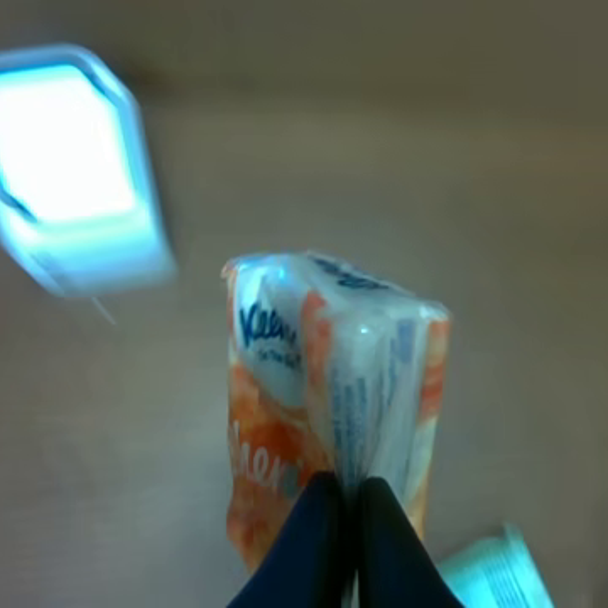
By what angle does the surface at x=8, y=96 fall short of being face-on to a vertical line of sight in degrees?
16
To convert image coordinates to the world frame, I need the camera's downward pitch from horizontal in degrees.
74
